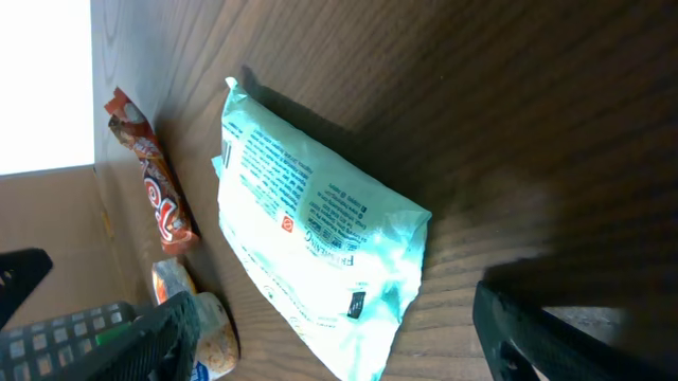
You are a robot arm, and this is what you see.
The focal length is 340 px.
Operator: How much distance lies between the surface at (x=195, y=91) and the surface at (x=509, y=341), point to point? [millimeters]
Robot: The distance is about 217 millimeters.
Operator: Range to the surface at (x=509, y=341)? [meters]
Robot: 0.083 meters, roughly.
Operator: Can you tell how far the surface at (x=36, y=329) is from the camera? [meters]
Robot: 0.484 meters or so.
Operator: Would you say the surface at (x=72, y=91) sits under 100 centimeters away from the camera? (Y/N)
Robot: Y
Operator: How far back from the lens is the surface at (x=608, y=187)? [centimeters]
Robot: About 6.7 centimeters.
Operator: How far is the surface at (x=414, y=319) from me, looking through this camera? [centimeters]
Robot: Around 11.4 centimeters.
